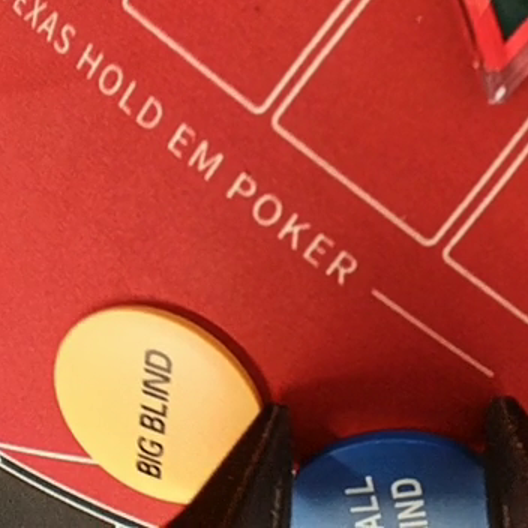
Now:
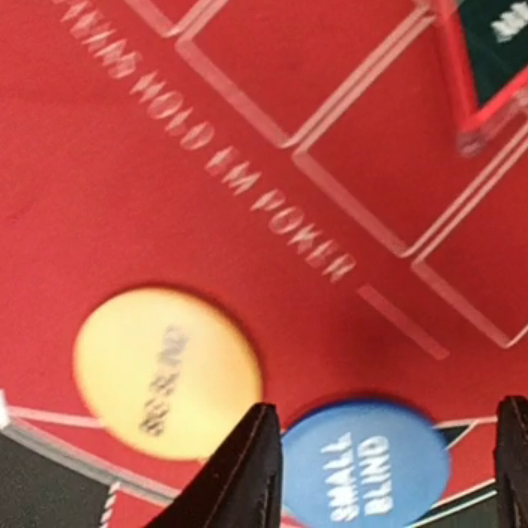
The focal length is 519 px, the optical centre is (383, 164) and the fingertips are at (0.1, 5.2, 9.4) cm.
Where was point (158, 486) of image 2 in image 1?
out of view
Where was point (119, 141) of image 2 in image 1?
[67, 129]
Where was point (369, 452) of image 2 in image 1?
[403, 494]
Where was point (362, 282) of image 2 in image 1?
[376, 282]
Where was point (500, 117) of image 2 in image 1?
out of view
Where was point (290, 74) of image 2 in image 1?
[254, 19]
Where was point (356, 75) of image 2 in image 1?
[338, 11]
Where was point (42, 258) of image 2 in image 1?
[7, 275]
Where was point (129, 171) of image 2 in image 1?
[83, 164]
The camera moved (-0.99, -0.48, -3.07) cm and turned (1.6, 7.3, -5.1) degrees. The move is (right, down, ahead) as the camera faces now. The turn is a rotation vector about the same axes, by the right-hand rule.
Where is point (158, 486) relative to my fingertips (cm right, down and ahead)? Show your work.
In image 1: out of view, so can't triangulate
Estimated depth ≈ 12.0 cm
Right of the camera ≈ -6.5 cm
Down from the camera ≈ 9.3 cm
From the fingertips = (right, down, depth) - fingertips = (-6.5, 9.3, 12.0) - (0.1, 5.2, 9.4) = (-6.6, 4.1, 2.6) cm
Between the fingers? no
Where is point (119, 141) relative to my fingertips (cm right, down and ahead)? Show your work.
In image 1: (67, 129)
Lens distortion: too large to triangulate
Estimated depth ≈ 11.1 cm
Right of the camera ≈ -6.2 cm
Down from the camera ≈ -0.5 cm
From the fingertips = (right, down, depth) - fingertips = (-6.2, -0.5, 11.1) - (0.1, 5.2, 9.4) = (-6.3, -5.7, 1.7) cm
Between the fingers? no
